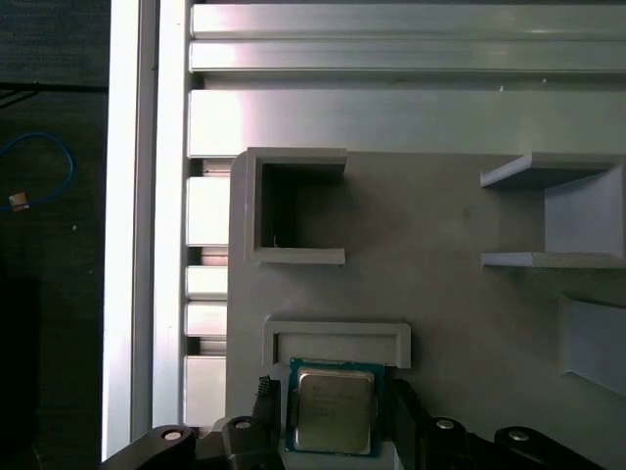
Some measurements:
Looking through the camera, the cpu seen at (x=333, y=412) is about 14.9 centimeters away.
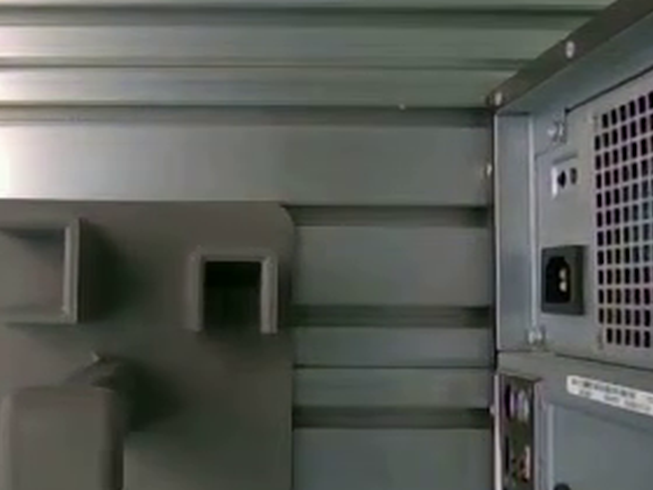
Looking through the camera, point (x=542, y=439) is about 31.5 centimeters away.
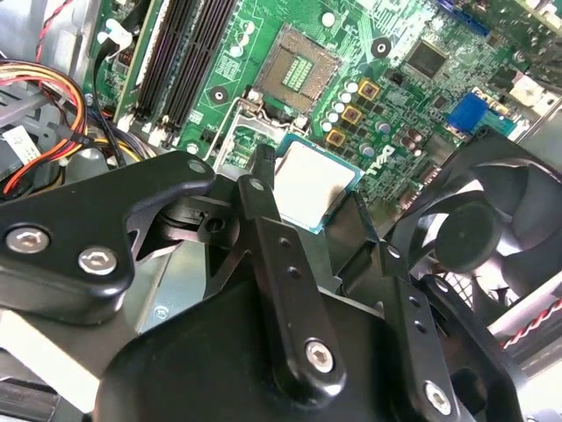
Looking through the camera, the black fan seen at (x=482, y=221) is about 16.2 centimeters away.
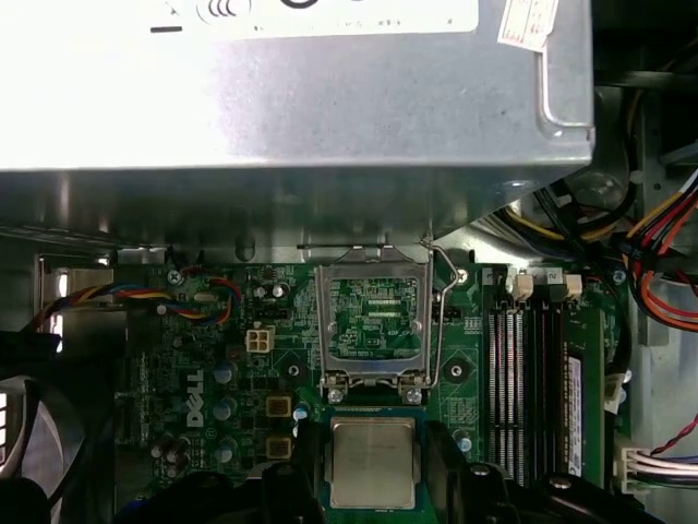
Looking through the camera, the open metal-framed socket seen at (x=373, y=325) is about 20.2 centimeters away.
